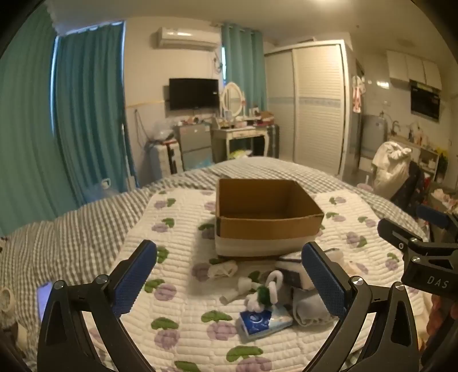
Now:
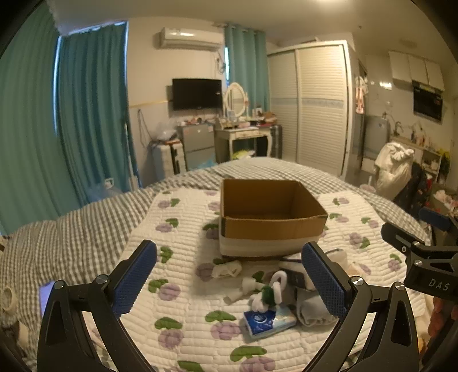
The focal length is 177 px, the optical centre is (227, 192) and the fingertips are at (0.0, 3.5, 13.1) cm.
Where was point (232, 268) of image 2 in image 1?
[228, 268]
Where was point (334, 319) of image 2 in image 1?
[331, 319]
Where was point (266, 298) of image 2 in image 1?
[262, 298]
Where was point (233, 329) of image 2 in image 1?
[229, 329]
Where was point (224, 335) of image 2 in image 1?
[220, 336]
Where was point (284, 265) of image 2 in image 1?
[281, 265]
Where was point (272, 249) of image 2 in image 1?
[268, 249]
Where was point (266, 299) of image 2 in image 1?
[262, 299]
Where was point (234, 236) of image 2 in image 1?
[229, 236]
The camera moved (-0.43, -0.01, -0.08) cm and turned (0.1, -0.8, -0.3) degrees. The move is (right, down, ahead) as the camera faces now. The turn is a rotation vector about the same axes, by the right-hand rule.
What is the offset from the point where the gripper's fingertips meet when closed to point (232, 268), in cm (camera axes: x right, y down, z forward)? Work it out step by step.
Same point in image 1: (228, 268)
Lens distortion: small
Without the rotation = (228, 268) rotated by (-0.1, 0.8, 0.3) degrees = (230, 268)
Shift in x = 230 − 232 = -2 px, too small to triangulate
Depth ≈ 32.1 cm
Right of the camera ≈ 1.0 cm
Down from the camera ≈ 14.7 cm
Offset = (right, down, depth) − fingertips = (1.0, 14.7, 32.1) − (0.0, 3.5, 13.1) = (1.0, 11.2, 19.0) cm
If I closed now, would that point be between the fingertips? no
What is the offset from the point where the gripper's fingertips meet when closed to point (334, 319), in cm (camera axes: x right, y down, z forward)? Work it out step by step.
Same point in image 1: (331, 319)
Lens distortion: too large to triangulate
Depth ≈ 17.9 cm
Right of the camera ≈ 16.4 cm
Down from the camera ≈ 19.5 cm
Offset = (right, down, depth) − fingertips = (16.4, 19.5, 17.9) − (0.0, 3.5, 13.1) = (16.4, 16.0, 4.8) cm
If I closed now, would that point be between the fingertips? no
